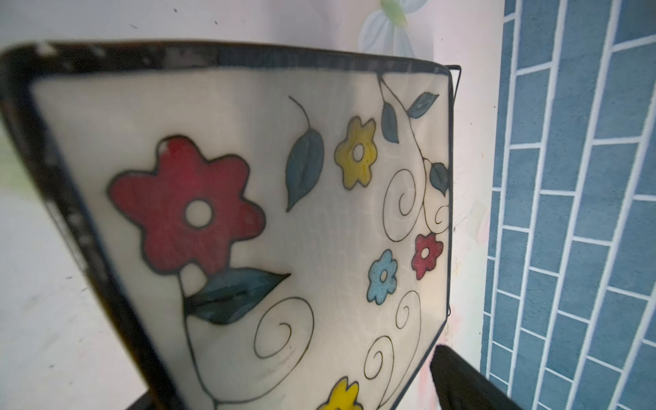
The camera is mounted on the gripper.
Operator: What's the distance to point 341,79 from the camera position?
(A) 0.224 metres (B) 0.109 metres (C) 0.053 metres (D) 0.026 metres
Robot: (B) 0.109 metres
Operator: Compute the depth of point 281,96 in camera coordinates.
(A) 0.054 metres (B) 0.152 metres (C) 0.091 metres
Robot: (C) 0.091 metres
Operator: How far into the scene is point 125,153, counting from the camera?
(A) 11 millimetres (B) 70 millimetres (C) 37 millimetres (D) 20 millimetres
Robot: (B) 70 millimetres
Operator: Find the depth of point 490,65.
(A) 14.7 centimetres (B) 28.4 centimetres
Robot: (B) 28.4 centimetres
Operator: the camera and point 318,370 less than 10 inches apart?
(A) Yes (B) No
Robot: (A) Yes
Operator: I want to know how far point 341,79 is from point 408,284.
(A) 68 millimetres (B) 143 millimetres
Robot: (B) 143 millimetres
